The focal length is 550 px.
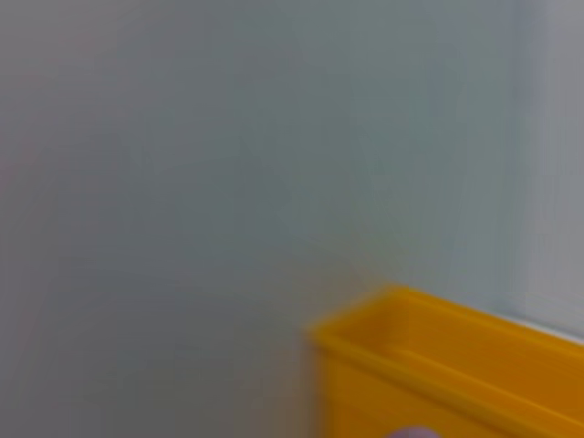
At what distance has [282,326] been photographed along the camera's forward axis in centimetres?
38.6

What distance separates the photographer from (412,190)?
19.29 inches

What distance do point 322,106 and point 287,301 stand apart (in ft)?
0.451

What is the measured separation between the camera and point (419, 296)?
51.3 centimetres

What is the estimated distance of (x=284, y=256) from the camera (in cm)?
37.7

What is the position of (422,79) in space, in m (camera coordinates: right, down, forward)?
(0.116, -0.120, 0.474)

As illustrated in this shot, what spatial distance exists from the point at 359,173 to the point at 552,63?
40.3cm

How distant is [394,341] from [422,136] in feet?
0.598

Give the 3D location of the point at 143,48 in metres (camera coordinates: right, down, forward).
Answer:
(-0.071, -0.086, 0.278)

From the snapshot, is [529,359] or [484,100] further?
[484,100]

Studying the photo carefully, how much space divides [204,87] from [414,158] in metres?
0.236

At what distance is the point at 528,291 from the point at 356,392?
377mm

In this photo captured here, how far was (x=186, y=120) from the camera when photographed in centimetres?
30.2

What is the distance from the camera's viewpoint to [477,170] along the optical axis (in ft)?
1.898

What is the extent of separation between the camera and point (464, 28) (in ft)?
1.672

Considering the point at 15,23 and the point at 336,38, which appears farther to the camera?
the point at 336,38

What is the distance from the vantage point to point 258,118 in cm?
34.0

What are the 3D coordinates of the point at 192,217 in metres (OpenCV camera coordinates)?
(-0.053, -0.002, 0.315)

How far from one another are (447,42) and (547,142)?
29.2 cm

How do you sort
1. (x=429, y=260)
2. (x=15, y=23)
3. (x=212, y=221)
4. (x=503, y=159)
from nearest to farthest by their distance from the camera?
(x=15, y=23) < (x=212, y=221) < (x=429, y=260) < (x=503, y=159)

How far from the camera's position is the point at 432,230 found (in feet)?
1.722

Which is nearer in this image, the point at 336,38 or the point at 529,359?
the point at 336,38

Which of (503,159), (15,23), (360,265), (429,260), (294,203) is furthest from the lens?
(503,159)
